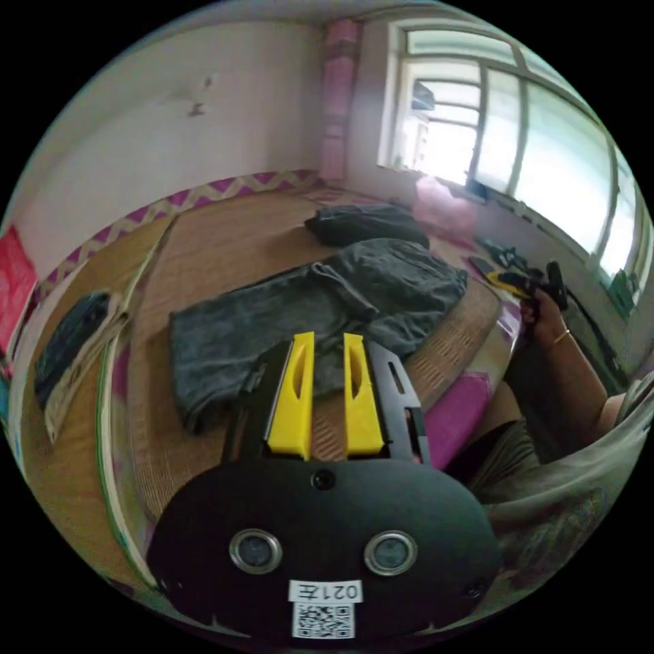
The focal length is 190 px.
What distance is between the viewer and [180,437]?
209 mm

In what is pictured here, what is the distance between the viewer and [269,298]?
0.35m

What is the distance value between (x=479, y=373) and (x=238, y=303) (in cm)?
46.0

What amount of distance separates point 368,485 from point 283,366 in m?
0.07

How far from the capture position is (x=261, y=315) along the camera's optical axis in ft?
1.07

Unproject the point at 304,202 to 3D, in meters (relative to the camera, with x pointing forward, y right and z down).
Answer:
(1.109, -0.167, -0.867)

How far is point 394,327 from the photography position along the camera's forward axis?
1.057 ft

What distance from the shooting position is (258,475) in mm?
46

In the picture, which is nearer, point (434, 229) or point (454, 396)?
point (454, 396)

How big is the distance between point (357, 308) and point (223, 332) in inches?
9.27

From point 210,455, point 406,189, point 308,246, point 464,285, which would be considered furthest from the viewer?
point 406,189

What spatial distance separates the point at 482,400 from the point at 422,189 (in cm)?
103.0

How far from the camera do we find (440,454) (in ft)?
0.64

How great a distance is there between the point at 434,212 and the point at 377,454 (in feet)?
3.66

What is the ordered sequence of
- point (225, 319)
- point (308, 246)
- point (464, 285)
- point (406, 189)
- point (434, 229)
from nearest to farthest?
point (225, 319) → point (464, 285) → point (308, 246) → point (434, 229) → point (406, 189)

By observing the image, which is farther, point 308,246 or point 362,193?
point 362,193

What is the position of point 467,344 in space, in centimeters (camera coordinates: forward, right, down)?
(31.3, 26.4, 2.2)

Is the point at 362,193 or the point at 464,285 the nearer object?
the point at 464,285

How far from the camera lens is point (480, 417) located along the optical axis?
0.23 meters

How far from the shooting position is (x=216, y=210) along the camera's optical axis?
104.2 cm

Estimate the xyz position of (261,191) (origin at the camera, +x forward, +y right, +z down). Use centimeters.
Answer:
(150.4, -66.6, -136.5)

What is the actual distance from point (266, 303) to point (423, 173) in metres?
1.56

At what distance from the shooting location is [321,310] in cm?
33.9
